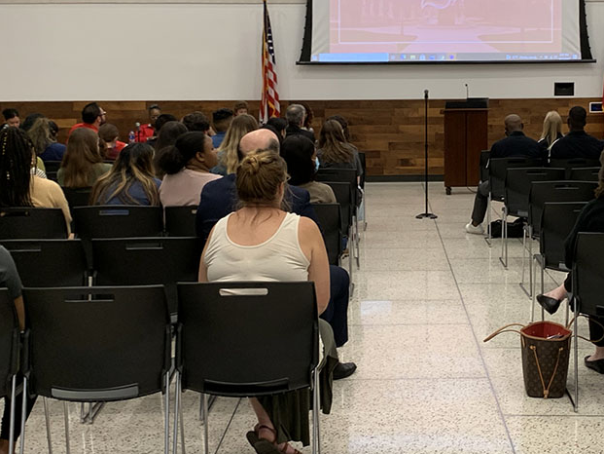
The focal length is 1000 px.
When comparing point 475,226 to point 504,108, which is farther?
point 504,108

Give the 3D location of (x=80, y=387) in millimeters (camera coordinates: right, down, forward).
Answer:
(-763, 555, 3559)

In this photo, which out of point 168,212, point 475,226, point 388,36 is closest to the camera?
point 168,212

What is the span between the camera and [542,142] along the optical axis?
9.51 m

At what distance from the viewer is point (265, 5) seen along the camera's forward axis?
549 inches

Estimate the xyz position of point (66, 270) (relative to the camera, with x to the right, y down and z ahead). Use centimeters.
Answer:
(-108, 20, 474)

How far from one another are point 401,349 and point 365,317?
2.65 feet

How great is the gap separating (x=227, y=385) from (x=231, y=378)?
33mm

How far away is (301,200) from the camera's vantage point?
4.52 m

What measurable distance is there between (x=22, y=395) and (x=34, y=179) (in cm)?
207

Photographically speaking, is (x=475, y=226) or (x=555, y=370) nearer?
(x=555, y=370)

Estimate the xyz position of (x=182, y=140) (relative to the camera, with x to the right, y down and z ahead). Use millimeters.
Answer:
(-688, -500, 5897)

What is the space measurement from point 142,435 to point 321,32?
406 inches

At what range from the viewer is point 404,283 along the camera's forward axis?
24.4 ft

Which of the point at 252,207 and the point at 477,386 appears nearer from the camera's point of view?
the point at 252,207

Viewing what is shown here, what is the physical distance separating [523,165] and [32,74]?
8245 millimetres

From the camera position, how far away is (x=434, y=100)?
1433 centimetres

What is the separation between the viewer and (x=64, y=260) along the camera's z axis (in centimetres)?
472

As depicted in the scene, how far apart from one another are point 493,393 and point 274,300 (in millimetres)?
1752

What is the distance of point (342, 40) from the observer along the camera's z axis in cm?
1407

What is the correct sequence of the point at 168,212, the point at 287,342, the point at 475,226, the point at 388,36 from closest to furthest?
the point at 287,342
the point at 168,212
the point at 475,226
the point at 388,36

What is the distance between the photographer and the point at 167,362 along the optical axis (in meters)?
3.59

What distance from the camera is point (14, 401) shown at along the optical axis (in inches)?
142
